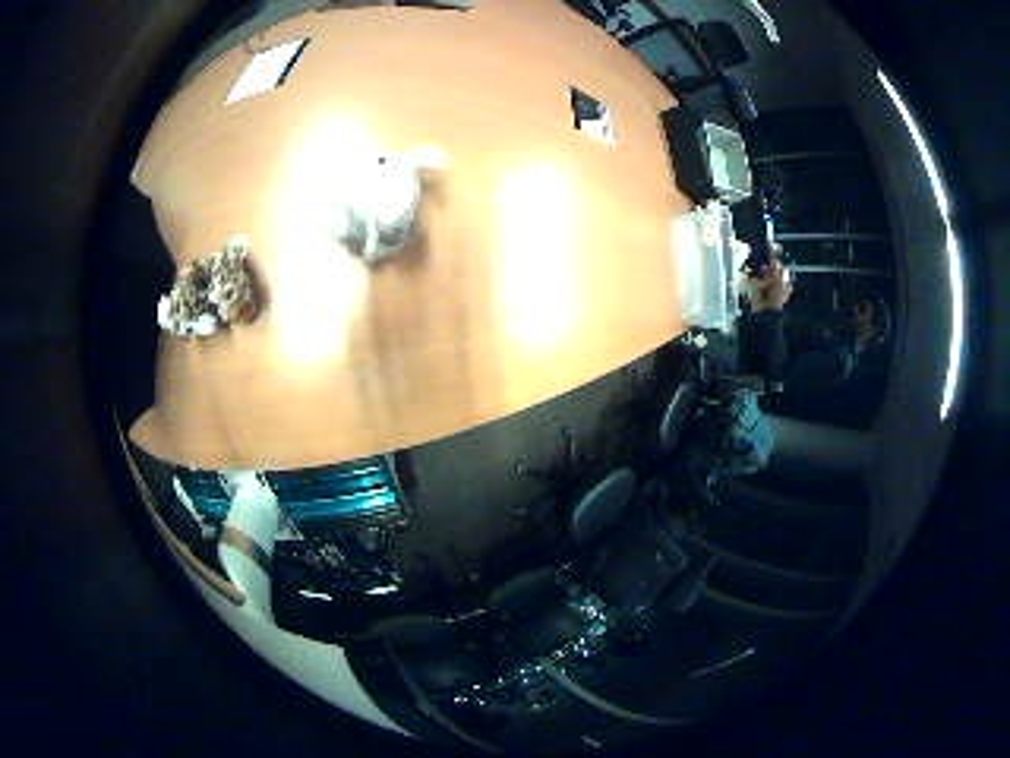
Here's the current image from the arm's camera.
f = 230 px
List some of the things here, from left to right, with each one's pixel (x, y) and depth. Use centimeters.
black chair: [598, 510], 104.9 cm
black chair: [686, 396], 157.5 cm

